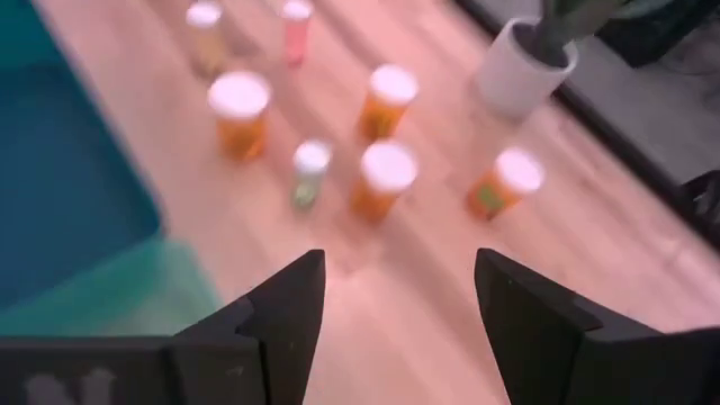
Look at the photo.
How wide does the white cap located at (239, 93) measure?
A: 3 centimeters
B: 7 centimeters
C: 5 centimeters
Answer: C: 5 centimeters
In this picture, how far from the camera is the white cap located at (239, 93)?
A: 13 centimeters
B: 28 centimeters
Answer: B: 28 centimeters
